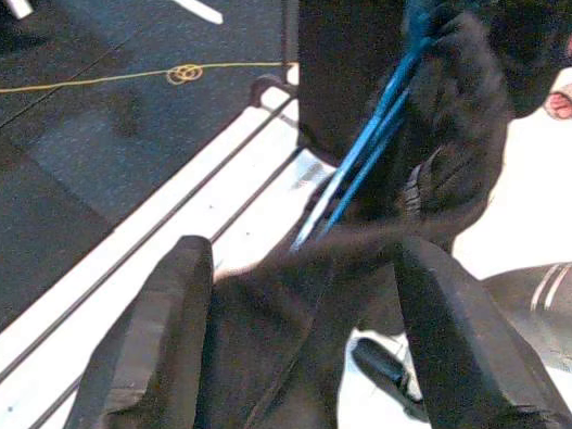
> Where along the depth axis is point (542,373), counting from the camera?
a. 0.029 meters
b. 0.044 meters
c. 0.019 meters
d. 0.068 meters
d.
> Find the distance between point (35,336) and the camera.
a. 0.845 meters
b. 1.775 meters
a.
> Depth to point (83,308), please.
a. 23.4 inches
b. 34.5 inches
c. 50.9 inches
b.
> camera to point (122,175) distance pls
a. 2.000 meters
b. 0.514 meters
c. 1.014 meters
c.
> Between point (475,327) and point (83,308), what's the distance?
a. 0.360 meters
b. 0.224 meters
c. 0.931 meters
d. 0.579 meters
c.
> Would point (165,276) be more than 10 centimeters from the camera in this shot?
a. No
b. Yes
a.
